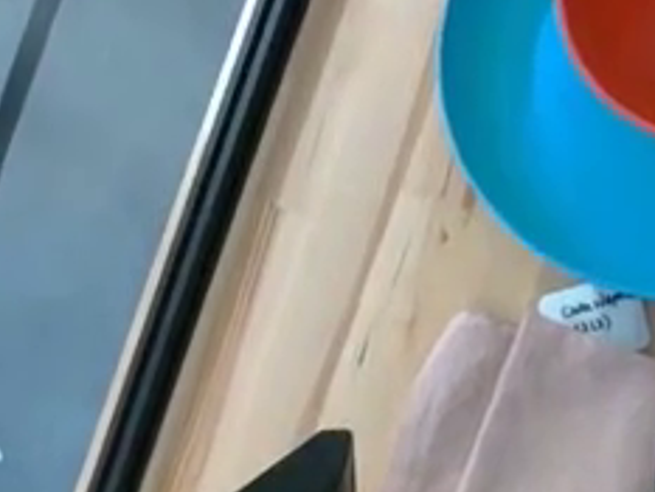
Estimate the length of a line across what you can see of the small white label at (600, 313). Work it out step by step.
Real size ≈ 4.9 cm
Endpoints: (546, 295), (647, 329)
Size in the image = sqrt((647 - 546)^2 + (329 - 295)^2) = 107 px
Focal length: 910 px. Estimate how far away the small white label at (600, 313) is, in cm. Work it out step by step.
Depth = focal length * real size / size in the image = 910 * 4.9 / 107 = 41.7 cm
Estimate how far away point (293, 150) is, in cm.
51.1
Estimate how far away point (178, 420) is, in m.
0.52
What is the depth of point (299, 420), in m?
0.49
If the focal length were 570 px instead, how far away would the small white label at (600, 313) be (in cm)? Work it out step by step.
Depth = focal length * real size / size in the image = 570 * 4.9 / 107 = 26.1 cm
